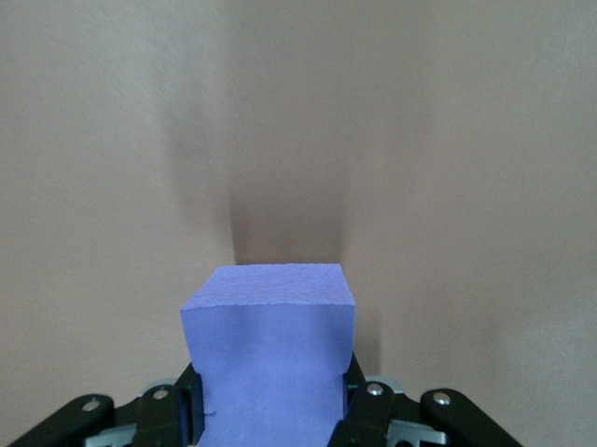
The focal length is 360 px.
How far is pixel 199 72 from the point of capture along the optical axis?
0.606ft

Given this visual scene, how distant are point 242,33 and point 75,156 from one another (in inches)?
4.21

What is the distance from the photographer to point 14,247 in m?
0.189

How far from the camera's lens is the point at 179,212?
197 millimetres

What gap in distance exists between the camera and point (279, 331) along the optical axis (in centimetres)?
11.9

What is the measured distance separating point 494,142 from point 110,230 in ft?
0.736

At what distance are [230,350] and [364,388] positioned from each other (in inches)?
1.78

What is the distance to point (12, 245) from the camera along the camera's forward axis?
0.189 metres

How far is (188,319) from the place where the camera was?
11.8cm

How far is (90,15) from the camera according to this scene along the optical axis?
0.174 meters

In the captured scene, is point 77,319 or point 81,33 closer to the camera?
point 81,33

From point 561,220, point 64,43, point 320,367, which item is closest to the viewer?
point 320,367

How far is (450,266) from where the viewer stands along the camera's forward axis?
22.3 centimetres

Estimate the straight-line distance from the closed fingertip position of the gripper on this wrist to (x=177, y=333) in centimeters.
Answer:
7.6

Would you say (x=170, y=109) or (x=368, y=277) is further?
(x=368, y=277)

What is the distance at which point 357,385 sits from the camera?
120 mm

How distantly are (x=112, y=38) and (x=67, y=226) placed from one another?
99mm

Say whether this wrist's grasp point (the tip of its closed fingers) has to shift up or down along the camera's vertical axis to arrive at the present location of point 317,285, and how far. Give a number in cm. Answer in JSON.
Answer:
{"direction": "up", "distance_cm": 3.7}

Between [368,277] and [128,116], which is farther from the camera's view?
[368,277]

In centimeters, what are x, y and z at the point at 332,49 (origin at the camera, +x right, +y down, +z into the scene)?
(1.7, -9.4, 19.2)

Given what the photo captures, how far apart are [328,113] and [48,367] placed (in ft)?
0.699

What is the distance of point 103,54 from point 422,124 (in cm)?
17.1

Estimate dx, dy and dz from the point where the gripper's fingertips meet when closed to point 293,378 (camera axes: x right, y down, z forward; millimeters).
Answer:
(8, -7, -41)

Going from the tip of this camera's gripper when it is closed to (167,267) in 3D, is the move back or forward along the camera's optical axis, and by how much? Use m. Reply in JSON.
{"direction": "forward", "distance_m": 0.038}

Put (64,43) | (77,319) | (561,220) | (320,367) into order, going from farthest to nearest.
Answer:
(561,220), (77,319), (64,43), (320,367)

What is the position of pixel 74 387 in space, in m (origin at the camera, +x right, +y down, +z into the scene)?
(-0.131, 0.094, 0.207)

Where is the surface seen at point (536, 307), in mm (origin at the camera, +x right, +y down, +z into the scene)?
(156, 55, 237)
